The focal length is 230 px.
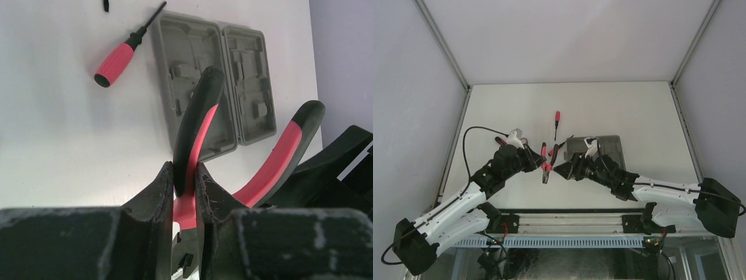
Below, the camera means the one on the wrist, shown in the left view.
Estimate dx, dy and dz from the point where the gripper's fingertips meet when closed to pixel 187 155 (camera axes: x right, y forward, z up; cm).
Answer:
(0.2, -2.6, 1.0)

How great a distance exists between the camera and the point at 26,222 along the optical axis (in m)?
0.033

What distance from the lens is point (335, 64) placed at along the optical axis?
0.666 m

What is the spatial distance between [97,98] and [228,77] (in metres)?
0.209

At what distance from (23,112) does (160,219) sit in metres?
0.208

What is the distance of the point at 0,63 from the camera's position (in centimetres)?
19.7

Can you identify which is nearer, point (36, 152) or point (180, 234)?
point (180, 234)

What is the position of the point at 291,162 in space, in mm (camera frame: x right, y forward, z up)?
(61, 132, -13)

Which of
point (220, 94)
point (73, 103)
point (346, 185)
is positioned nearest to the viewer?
point (220, 94)

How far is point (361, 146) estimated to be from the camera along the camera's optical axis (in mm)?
200

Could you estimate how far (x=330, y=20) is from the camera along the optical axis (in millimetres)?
654

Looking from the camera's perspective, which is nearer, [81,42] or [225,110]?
[81,42]

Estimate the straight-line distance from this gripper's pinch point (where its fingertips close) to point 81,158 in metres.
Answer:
0.142

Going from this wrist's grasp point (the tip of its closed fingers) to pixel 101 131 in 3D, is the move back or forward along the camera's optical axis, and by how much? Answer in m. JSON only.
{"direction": "forward", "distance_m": 0.103}

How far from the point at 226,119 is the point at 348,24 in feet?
1.781

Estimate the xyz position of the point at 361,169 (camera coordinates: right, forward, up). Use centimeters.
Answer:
(16.5, 21.5, -2.7)

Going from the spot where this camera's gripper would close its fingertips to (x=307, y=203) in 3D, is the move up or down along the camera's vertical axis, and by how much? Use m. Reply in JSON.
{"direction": "down", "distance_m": 0.043}

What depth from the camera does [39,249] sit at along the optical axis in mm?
30

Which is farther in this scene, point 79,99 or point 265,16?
point 265,16

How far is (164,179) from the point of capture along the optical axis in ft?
0.364

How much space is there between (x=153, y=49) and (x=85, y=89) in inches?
4.27

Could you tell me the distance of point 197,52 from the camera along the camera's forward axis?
13.56 inches

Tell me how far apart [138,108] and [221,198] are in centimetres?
21.9

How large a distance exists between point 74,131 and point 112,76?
0.071 m

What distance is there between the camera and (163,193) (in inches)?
3.65

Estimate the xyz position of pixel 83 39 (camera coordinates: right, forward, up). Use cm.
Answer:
(-11.3, 24.2, 10.9)

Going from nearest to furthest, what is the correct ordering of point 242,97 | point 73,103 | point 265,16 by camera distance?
1. point 73,103
2. point 242,97
3. point 265,16
